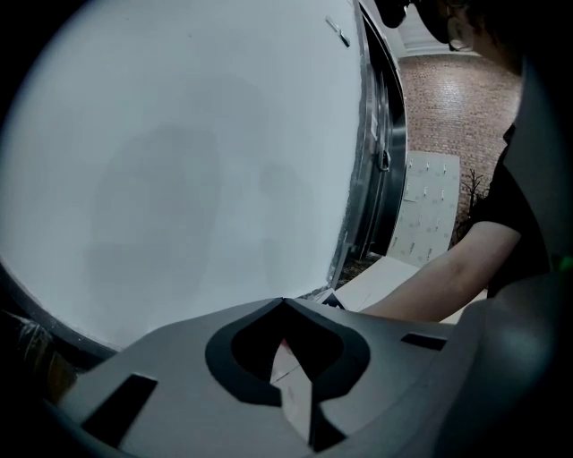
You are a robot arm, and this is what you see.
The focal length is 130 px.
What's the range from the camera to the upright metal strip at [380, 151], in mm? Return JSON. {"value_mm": 1044}
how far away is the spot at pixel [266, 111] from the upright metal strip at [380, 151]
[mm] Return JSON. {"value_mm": 1359}
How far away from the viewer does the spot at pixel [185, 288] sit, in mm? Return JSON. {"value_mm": 195}
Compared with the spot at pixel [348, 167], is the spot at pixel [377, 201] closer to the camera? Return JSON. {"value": false}
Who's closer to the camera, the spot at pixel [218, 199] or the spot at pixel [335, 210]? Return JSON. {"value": "spot at pixel [218, 199]"}
